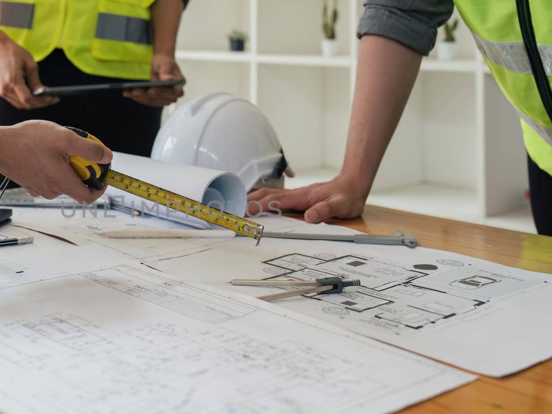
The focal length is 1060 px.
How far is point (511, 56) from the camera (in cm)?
134.1
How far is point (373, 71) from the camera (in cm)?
152.2
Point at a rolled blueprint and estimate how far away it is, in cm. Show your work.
Position in the image: (179, 184)
Endpoints: (109, 187), (245, 198)
Span in pixels = sqrt((245 - 109)^2 + (198 - 187)^2) = 136 px
Real span ≈ 19.2 cm
Distance from the camera = focal length * real span / span in pixels = 1060 * 19.2 / 136 = 149.6 cm
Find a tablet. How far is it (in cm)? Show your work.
Position in the image: (103, 86)
Endpoints: (34, 93), (184, 80)
Span in pixels = sqrt((184 - 34)^2 + (93 - 80)^2) = 151 px
Real span ≈ 24.5 cm
Distance from the camera = focal length * real span / span in pixels = 1060 * 24.5 / 151 = 172.0 cm
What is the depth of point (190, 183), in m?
1.43
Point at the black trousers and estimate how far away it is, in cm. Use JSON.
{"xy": [69, 112], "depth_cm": 189.2}
